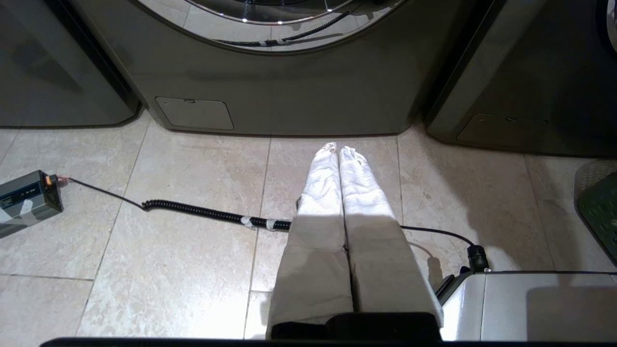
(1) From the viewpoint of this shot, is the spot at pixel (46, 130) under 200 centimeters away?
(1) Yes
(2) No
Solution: (1) Yes
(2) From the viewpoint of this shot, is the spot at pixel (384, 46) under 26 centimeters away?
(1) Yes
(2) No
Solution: (2) No
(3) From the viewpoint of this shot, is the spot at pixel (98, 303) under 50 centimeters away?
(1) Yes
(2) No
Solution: (2) No
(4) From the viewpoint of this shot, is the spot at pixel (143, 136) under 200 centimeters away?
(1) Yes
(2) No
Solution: (1) Yes
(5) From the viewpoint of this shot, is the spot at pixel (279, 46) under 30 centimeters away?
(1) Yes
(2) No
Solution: (2) No
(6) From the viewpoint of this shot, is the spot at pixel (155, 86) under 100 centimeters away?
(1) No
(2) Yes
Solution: (2) Yes
